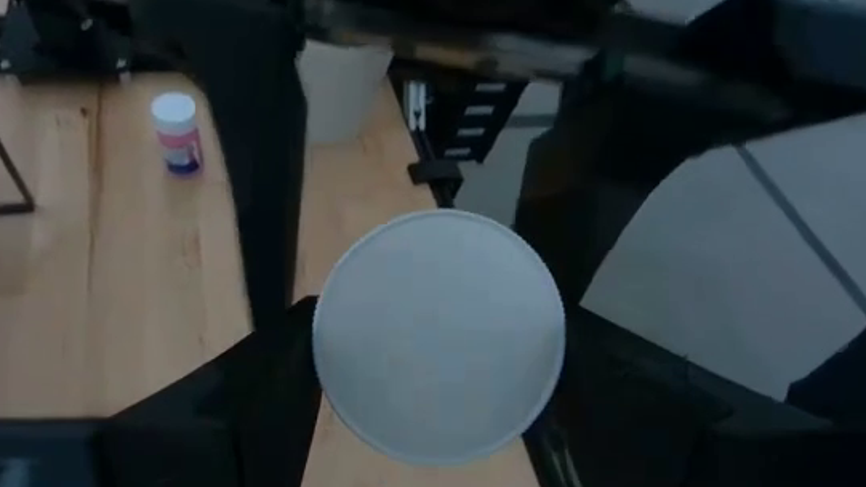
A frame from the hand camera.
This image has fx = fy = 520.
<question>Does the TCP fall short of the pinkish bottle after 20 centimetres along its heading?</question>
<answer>yes</answer>
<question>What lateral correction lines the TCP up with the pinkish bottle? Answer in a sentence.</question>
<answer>Compared with the fingertips, the pinkish bottle sits off to the side by 20.7 centimetres left.</answer>
